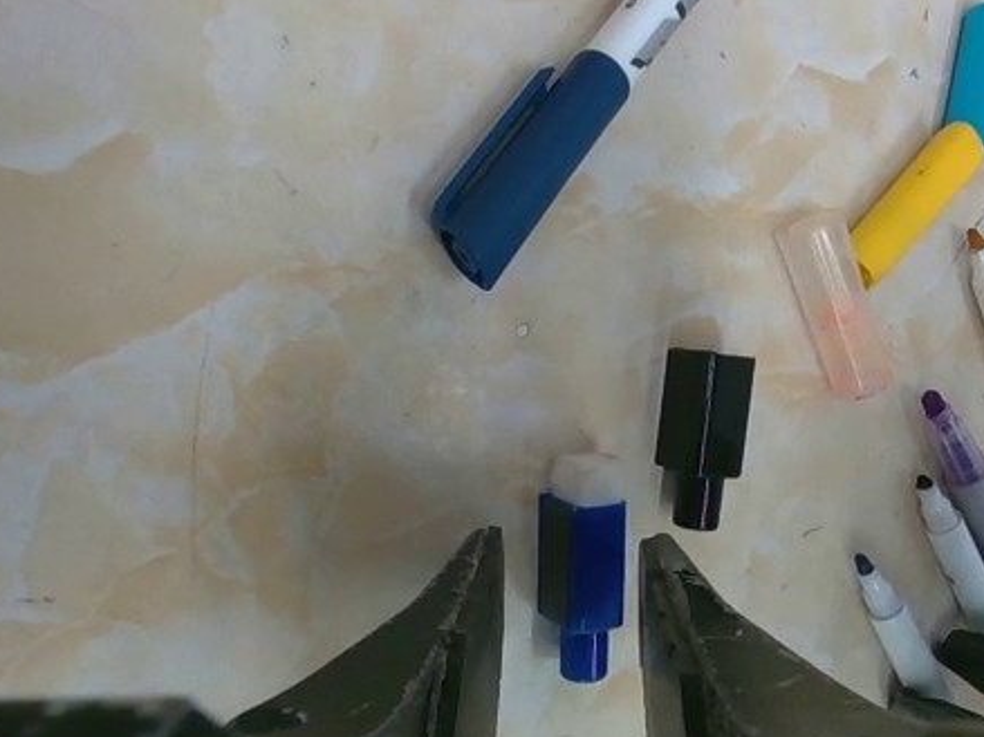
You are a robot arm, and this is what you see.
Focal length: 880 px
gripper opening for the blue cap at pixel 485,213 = 0.6 inches
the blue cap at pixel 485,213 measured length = 1.6 inches
